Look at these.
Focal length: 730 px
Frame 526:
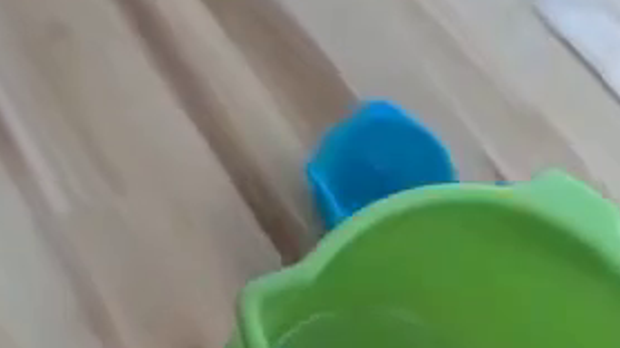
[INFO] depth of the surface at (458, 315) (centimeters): 14.3
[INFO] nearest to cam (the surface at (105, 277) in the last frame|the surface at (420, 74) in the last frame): surface at (105, 277) in the last frame
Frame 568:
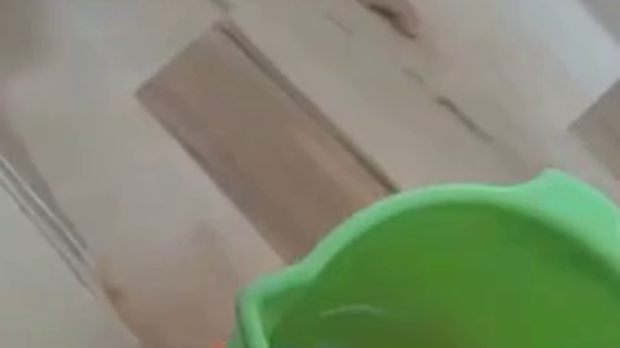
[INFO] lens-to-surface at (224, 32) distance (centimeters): 24.0
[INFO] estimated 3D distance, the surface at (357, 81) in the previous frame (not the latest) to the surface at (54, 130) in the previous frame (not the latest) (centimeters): 17.0
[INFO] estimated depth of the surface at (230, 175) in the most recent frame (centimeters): 23.1
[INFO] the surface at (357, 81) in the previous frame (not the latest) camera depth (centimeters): 42.6
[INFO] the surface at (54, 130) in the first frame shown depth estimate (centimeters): 37.4
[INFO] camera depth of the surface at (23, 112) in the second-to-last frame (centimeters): 37.6
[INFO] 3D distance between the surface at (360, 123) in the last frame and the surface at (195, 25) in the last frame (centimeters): 6.2
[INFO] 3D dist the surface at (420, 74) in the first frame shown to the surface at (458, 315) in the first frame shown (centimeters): 30.7
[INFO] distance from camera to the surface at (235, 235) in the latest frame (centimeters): 22.8
